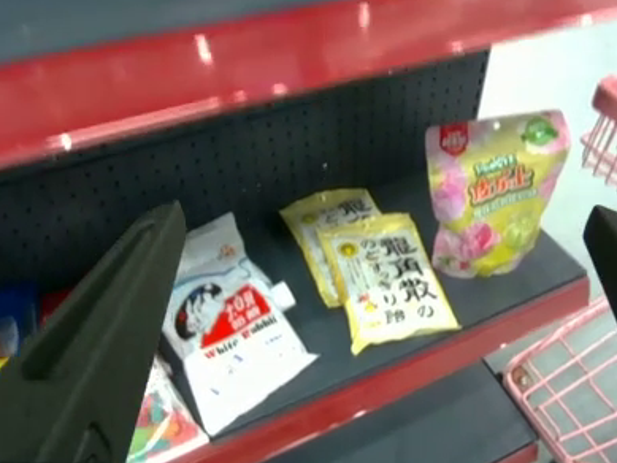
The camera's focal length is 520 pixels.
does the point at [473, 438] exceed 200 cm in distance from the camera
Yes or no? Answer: No.
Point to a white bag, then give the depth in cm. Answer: [224, 332], 57.3 cm
